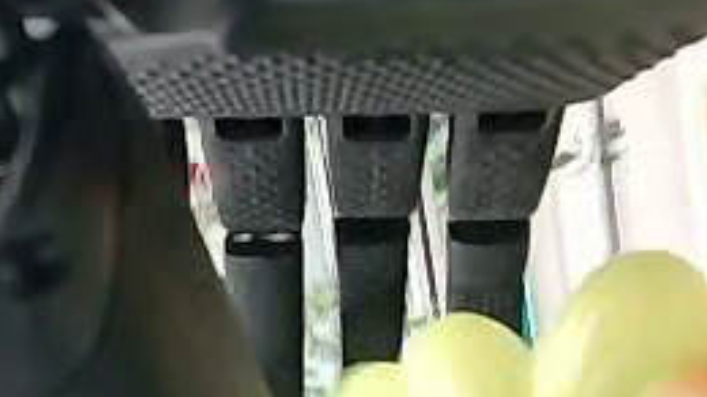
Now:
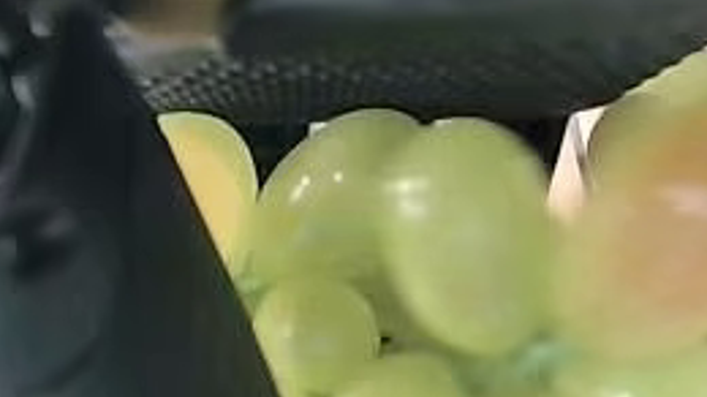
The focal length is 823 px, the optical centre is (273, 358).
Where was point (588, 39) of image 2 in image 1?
on the gripper
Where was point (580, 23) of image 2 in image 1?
on the gripper
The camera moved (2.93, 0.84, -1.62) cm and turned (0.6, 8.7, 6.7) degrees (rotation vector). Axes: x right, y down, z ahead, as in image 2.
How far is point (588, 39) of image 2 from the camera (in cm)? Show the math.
Match in image 1: it moves with the camera, so can't triangulate
Estimated depth: about 6.7 cm
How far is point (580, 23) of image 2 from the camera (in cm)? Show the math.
Match in image 1: it moves with the camera, so can't triangulate
Estimated depth: about 6.3 cm
